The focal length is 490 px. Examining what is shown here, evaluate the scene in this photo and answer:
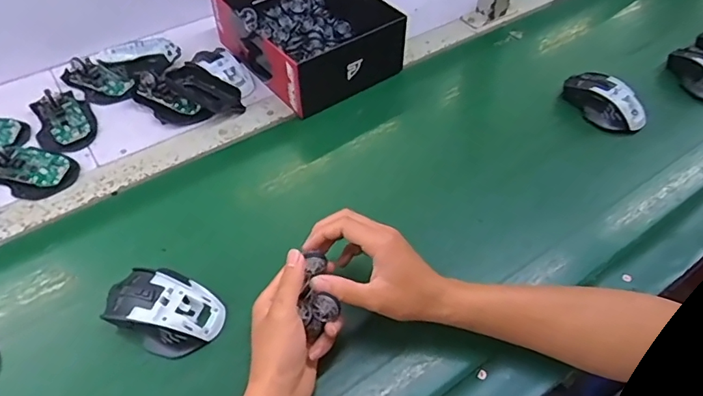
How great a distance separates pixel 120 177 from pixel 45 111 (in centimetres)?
16.9

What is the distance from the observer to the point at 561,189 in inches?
25.72

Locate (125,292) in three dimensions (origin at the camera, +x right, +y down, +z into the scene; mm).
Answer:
(-220, 91, 477)

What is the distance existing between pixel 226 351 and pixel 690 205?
56.2 cm

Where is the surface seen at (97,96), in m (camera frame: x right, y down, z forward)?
(-0.364, -0.146, 0.703)

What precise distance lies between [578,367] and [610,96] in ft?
1.264

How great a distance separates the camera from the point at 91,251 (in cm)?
54.2

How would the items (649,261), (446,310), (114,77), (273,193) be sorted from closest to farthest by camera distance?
(446,310) → (649,261) → (273,193) → (114,77)

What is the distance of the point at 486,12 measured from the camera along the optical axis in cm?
81.8

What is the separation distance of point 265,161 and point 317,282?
0.842 ft

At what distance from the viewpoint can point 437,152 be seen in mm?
687

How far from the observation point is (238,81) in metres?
0.703

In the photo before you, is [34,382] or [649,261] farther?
[649,261]

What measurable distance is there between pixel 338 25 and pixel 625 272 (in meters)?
0.542

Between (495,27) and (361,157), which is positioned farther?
(495,27)

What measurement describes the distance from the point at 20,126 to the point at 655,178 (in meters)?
0.831

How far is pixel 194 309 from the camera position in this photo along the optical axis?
0.479 metres

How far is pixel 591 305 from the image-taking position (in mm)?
435

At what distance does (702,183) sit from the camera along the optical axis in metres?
0.607

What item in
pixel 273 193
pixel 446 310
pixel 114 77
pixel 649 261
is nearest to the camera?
pixel 446 310

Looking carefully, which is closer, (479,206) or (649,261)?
(649,261)

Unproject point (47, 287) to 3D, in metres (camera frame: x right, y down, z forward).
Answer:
(-0.315, 0.093, 0.509)

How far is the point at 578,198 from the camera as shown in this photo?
2.119 feet
